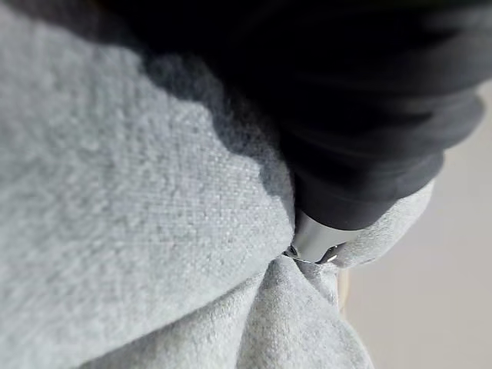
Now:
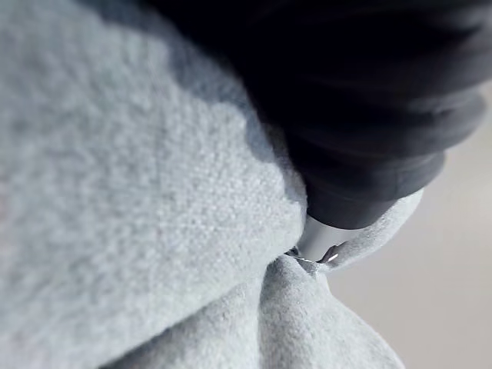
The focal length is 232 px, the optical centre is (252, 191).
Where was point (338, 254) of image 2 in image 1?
on the gripper
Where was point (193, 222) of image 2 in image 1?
moved
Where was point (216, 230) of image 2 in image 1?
moved
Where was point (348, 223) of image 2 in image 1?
on the gripper
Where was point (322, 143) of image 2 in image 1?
on the gripper
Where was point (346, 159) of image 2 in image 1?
on the gripper
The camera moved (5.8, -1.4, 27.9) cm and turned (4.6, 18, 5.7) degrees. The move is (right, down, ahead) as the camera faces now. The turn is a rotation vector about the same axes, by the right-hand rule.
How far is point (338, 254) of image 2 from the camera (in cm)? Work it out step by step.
In image 1: it moves with the camera, so can't triangulate
Estimated depth ~ 10.5 cm
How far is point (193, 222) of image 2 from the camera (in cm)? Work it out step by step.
In image 1: it moved, so can't triangulate
Estimated depth ~ 6.2 cm
